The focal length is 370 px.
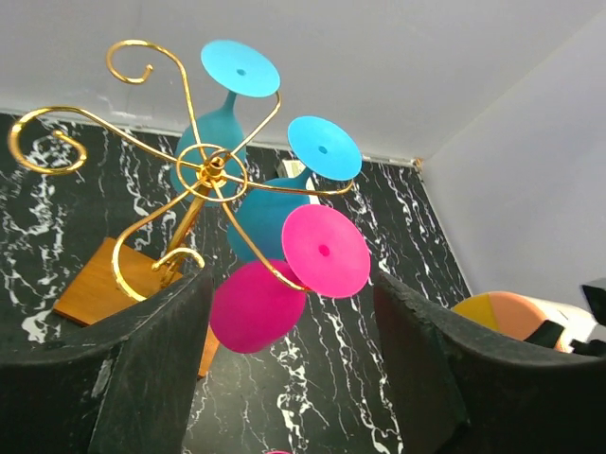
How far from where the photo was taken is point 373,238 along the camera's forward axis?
31.73 inches

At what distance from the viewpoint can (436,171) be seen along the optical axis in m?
1.023

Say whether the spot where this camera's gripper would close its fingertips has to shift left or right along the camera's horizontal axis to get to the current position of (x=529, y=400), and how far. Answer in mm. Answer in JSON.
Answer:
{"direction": "right", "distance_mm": 35}

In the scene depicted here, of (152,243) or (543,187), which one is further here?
(543,187)

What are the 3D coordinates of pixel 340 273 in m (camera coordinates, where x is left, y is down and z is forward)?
(-0.032, 0.032, 0.265)

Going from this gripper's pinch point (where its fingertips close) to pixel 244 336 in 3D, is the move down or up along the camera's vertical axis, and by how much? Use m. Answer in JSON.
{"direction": "down", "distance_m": 0.079}

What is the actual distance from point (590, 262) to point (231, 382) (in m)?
0.687

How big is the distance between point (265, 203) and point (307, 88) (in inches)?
16.90

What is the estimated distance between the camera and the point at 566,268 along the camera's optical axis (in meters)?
0.729

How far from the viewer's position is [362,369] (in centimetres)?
63.5

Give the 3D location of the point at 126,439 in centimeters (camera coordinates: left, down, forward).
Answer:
(3.6, 4.5, 7.8)

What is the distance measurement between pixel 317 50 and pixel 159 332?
2.176 feet

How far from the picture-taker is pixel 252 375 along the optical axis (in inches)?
21.46

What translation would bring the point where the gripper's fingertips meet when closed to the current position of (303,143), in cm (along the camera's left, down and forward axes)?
(-0.8, -9.4, 17.3)

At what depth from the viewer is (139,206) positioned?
0.597 meters

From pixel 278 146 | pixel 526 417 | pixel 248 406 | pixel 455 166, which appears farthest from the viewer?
pixel 455 166

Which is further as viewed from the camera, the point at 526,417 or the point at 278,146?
the point at 278,146

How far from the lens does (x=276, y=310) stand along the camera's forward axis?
1.047ft

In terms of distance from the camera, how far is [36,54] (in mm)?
537

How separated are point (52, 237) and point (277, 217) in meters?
0.351

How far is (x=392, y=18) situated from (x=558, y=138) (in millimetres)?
427

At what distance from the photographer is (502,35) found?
0.714m

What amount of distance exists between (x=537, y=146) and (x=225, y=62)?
73.8 cm

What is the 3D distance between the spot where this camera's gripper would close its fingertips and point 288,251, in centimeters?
10.4

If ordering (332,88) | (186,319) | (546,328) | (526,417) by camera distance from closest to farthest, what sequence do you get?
(526,417) → (186,319) → (546,328) → (332,88)

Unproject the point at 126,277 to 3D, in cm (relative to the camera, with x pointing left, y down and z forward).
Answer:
(23.5, 6.7, 51.2)
